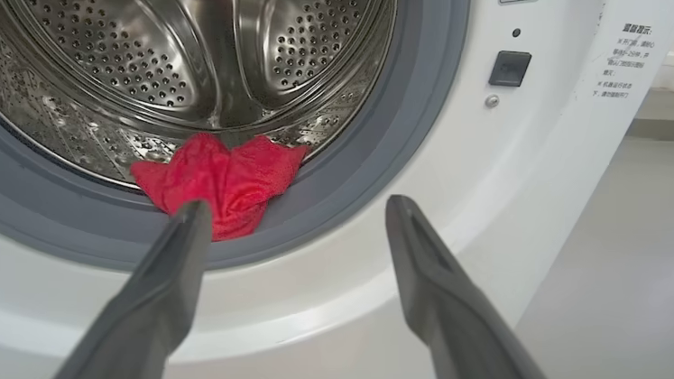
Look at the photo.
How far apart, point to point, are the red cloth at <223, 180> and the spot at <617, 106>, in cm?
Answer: Just about 27.4 centimeters.
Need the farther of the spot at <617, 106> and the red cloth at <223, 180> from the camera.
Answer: The red cloth at <223, 180> is more distant.
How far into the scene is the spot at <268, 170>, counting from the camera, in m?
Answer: Roughly 0.339 meters.
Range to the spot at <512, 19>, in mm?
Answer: Approximately 253 millimeters.
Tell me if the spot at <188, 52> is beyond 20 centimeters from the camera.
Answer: yes
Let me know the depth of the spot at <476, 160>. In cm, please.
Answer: I'd say 31.0 centimeters.
